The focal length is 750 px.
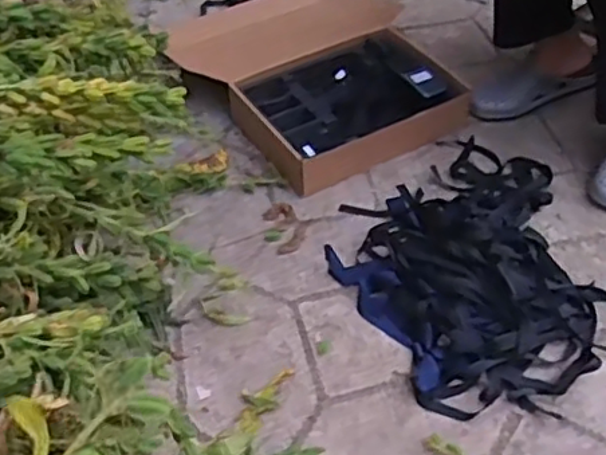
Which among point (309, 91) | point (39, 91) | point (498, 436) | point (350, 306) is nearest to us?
point (39, 91)

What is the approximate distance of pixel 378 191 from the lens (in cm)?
119.4

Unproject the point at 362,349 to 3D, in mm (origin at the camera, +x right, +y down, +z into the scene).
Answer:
(79, 160, 998)

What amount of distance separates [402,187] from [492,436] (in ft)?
1.410

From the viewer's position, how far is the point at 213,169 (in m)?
1.237

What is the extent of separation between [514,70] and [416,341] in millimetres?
593

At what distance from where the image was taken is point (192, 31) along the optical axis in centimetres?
146.9

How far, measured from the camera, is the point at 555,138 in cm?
124.4

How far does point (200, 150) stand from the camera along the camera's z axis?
50.48 inches

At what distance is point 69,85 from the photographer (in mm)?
824

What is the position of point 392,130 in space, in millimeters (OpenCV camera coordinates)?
(147, -160, 1218)

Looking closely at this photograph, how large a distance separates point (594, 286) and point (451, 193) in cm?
25.6

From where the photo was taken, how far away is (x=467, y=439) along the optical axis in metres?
0.908

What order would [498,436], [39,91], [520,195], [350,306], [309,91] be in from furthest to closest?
[309,91]
[520,195]
[350,306]
[498,436]
[39,91]

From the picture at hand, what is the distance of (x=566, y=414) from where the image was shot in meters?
0.918

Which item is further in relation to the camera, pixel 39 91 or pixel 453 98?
pixel 453 98

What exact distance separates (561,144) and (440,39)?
1.130 feet

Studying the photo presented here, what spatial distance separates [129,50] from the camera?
3.435 feet

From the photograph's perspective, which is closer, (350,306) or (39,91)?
(39,91)

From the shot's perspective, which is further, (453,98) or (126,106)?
(453,98)

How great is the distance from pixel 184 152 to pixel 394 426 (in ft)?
2.061

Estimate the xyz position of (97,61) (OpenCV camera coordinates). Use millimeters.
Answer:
(-289, -234, 1035)

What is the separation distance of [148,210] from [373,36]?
51.7 centimetres
